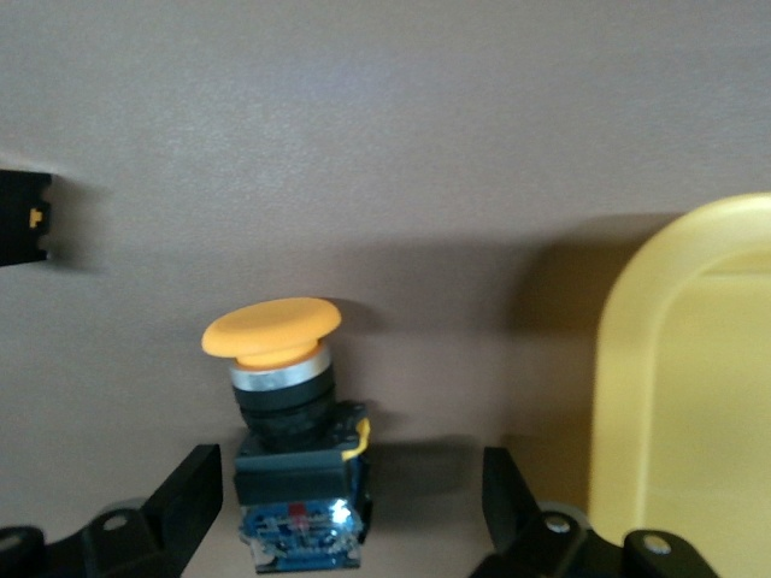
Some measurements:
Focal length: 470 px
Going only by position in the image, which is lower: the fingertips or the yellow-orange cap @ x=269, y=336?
the fingertips
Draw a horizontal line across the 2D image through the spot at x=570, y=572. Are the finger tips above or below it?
above
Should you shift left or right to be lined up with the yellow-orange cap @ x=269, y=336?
left
